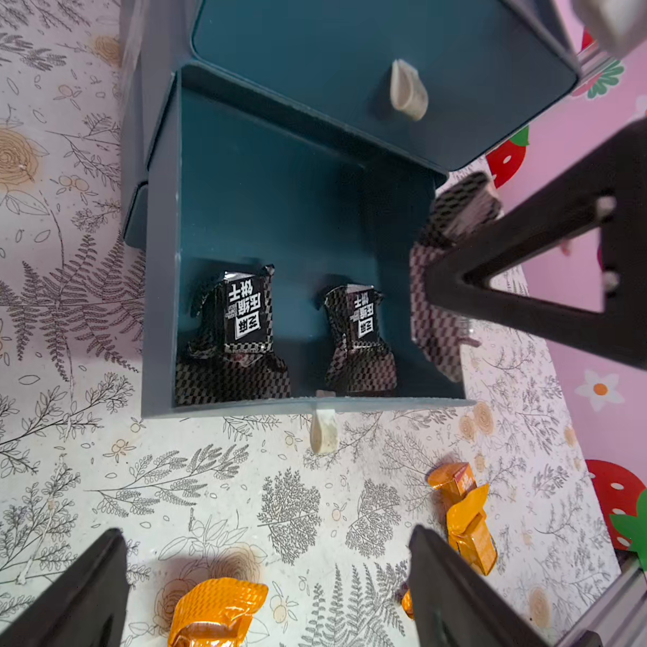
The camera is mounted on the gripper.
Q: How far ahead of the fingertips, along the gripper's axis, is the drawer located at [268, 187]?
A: 19.0 centimeters
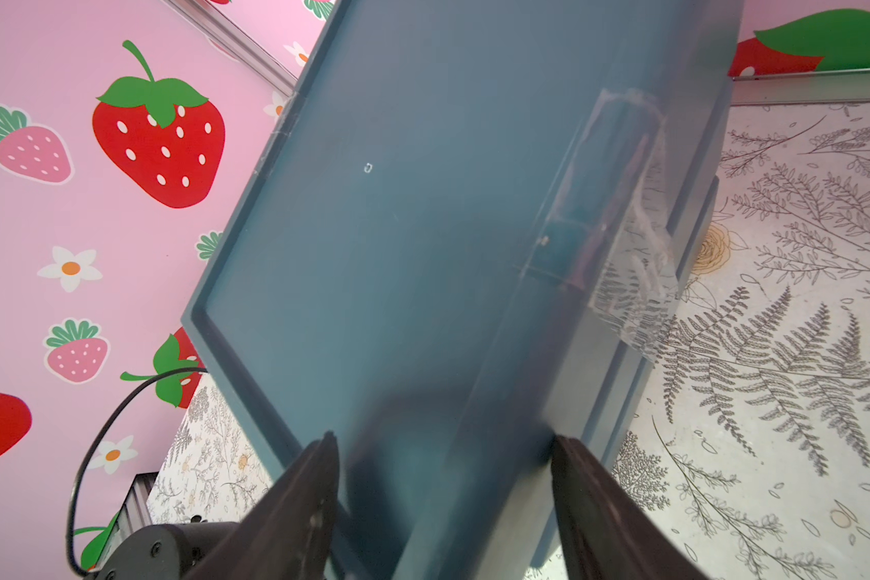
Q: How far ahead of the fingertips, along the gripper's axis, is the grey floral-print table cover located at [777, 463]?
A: 7.5 centimeters
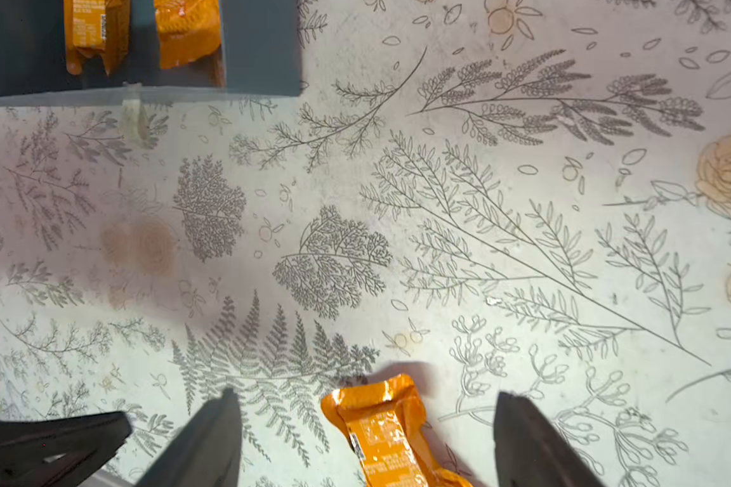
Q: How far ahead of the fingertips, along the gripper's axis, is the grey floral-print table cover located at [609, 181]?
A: 9.6 centimeters
